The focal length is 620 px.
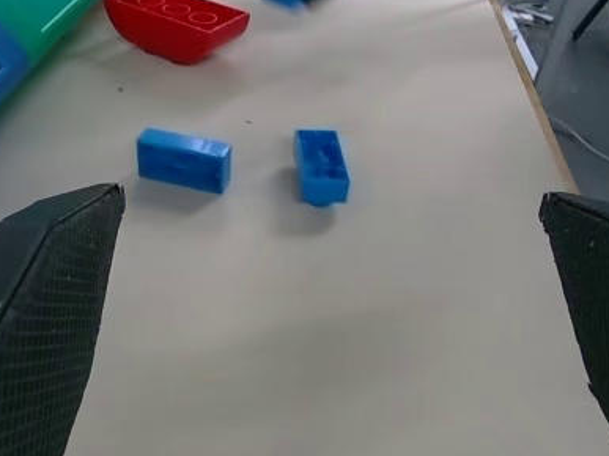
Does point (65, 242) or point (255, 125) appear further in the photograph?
point (255, 125)

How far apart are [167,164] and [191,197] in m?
0.015

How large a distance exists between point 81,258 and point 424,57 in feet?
0.848

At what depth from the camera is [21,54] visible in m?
0.210

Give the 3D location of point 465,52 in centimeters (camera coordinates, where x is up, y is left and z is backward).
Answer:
(9.1, -8.3, -31.6)

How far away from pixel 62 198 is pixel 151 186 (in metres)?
0.134

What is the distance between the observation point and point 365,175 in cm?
23.2

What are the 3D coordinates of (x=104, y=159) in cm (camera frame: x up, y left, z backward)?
(2.5, 7.3, -22.5)

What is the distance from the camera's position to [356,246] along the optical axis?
0.202 m

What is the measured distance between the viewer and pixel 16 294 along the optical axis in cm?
6.4

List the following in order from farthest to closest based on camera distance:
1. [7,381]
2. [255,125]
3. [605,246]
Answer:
[255,125] > [605,246] > [7,381]

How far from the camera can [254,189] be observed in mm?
222

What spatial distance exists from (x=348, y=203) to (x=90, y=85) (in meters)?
0.132

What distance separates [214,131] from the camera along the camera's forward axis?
248mm

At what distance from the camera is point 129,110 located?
254 mm

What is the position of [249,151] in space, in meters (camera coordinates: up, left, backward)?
(0.030, 0.021, -0.239)

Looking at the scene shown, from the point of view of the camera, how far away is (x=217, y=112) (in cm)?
25.8

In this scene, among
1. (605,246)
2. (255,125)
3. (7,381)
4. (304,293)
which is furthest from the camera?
(255,125)

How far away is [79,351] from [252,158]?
160mm

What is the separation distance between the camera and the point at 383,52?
1.008 feet

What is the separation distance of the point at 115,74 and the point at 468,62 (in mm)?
172

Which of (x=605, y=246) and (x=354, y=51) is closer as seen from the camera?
(x=605, y=246)
